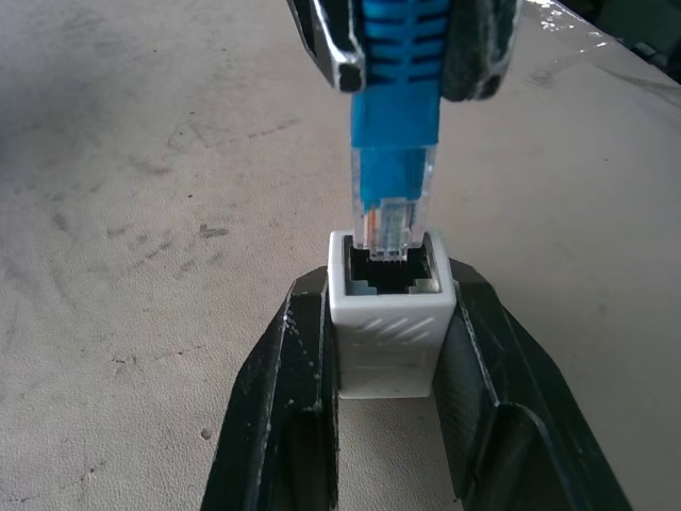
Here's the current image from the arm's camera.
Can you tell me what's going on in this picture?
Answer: Black gripper jaws hold a white socket piece above a scuffed, light-coloured surface while another gripper lines up a blue cable's clear plug with its opening.
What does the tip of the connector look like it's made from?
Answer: It looks like clear plastic with small metal contacts.
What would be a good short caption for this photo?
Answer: Plugging in a network cable
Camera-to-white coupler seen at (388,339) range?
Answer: 74 mm
